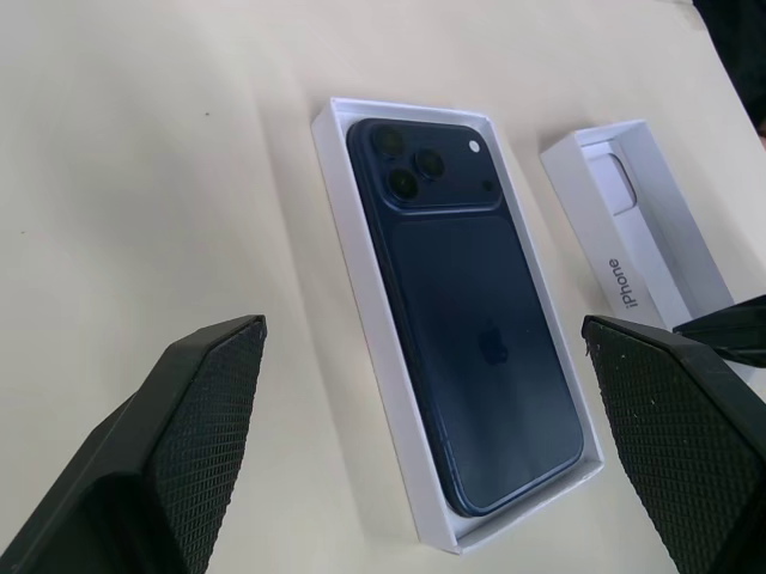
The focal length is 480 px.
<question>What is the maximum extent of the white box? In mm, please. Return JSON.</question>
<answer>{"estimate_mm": 170}</answer>
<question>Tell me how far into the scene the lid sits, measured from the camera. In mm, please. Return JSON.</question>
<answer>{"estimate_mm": 301}</answer>
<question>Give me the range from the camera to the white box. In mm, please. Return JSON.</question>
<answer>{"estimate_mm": 176}</answer>
